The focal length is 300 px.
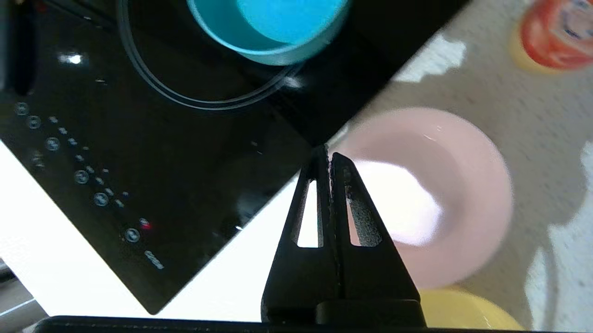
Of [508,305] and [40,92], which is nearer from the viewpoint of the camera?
[508,305]

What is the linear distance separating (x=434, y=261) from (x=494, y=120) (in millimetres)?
112

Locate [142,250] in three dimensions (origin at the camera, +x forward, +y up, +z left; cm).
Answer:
(28.5, -7.6, 14.8)

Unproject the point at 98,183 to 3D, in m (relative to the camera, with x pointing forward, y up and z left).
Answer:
(0.289, -0.012, 0.192)

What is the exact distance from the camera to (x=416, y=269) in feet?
0.698

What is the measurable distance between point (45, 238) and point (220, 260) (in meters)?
0.196

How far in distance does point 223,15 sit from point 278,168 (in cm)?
12.2

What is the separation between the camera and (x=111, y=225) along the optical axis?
0.952ft

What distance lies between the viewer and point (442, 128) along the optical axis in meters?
0.226

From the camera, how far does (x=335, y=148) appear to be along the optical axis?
0.797ft

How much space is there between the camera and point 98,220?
293 millimetres

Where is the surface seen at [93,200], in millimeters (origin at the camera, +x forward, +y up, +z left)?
(292, -29, 199)

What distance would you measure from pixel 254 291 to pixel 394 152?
0.171m

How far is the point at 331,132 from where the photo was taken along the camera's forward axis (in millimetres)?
242

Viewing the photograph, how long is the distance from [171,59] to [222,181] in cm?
11.6

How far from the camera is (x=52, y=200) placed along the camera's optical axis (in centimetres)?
30.4

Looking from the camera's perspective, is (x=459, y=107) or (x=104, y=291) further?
(x=104, y=291)

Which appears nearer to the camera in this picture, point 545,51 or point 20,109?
point 545,51

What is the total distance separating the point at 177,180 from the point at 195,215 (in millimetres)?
36

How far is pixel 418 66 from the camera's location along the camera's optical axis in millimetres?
227

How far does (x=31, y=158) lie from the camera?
0.302m
